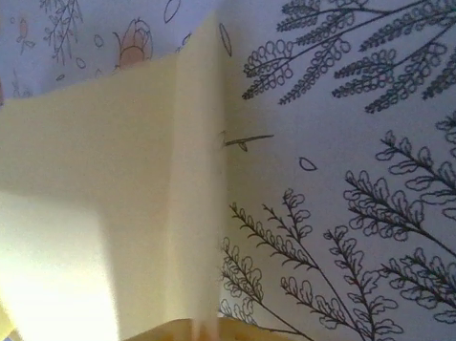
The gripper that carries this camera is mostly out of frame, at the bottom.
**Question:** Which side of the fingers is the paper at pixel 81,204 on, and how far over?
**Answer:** 3.9 cm left or so.

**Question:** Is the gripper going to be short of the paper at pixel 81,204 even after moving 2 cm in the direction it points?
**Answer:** yes

